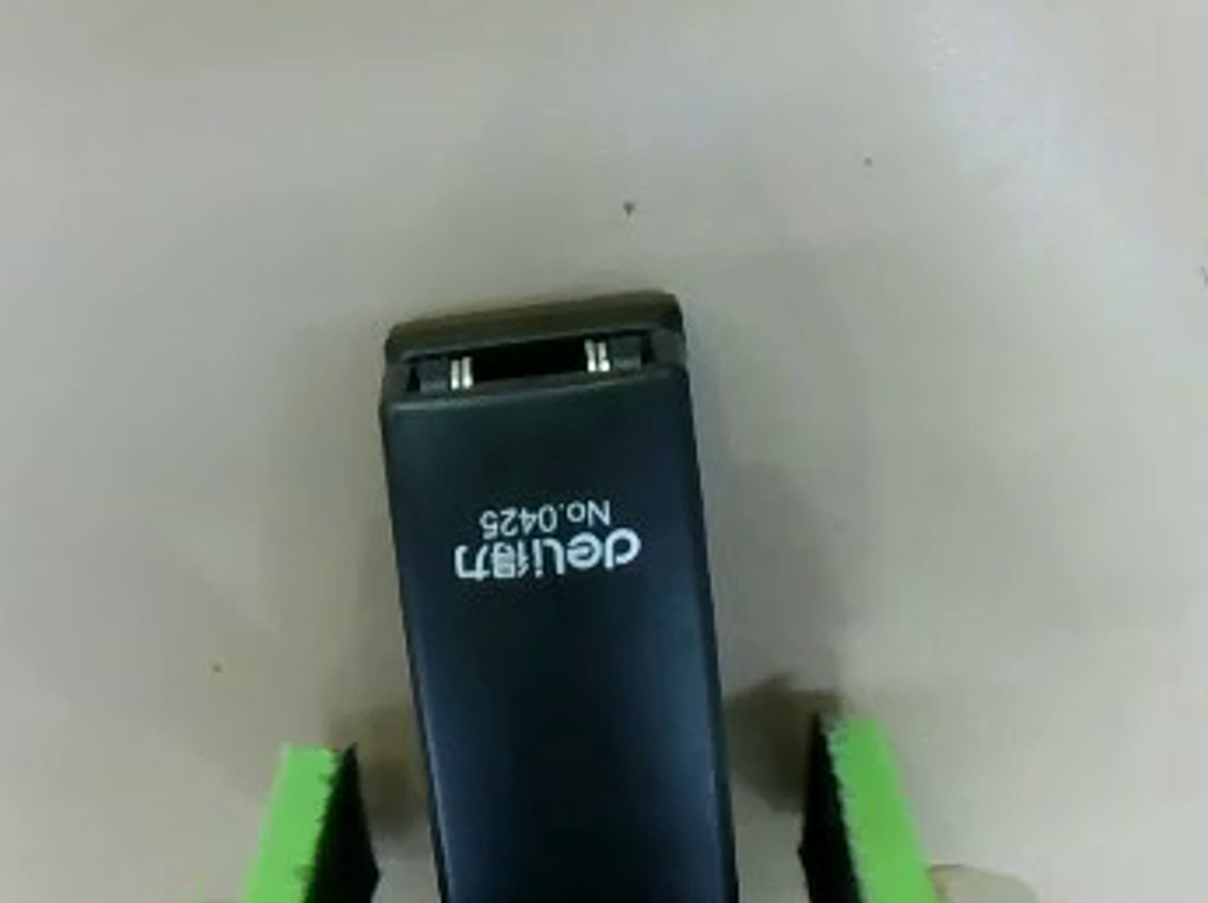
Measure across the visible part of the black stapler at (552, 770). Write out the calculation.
True size: about 2.8 cm
Opposite edges: (430, 782), (726, 753)
Apparent size = sqrt((726 - 430)^2 + (782 - 753)^2) = 297 px
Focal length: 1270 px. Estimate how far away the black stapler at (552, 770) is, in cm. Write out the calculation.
Depth = focal length * true size / apparent size = 1270 * 2.8 / 297 = 12.0 cm
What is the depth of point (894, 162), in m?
0.136
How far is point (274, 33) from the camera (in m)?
0.136
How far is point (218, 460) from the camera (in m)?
0.149
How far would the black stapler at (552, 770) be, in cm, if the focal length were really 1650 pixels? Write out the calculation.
Depth = focal length * true size / apparent size = 1650 * 2.8 / 297 = 15.6 cm
